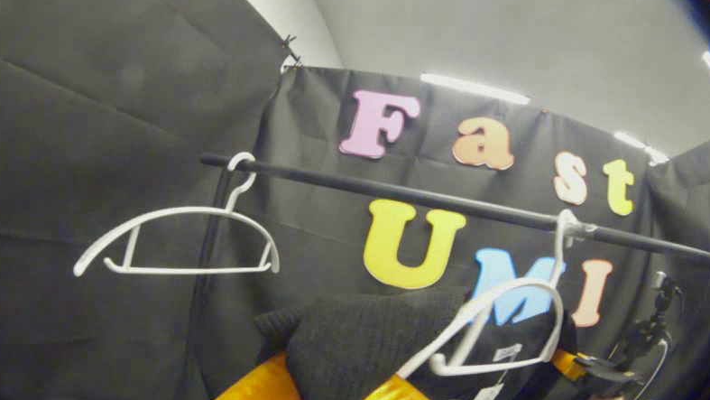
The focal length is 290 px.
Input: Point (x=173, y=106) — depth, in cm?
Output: 76.3
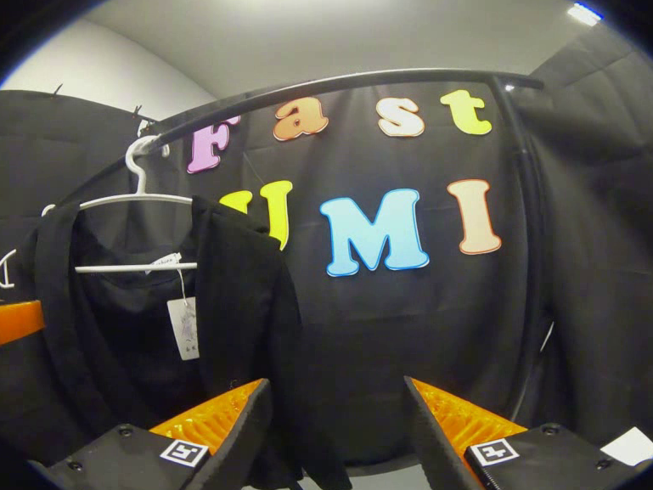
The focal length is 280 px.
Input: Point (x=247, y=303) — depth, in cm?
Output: 33.5
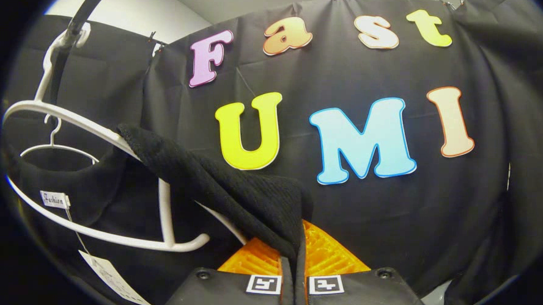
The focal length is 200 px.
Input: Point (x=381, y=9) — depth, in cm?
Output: 55.9
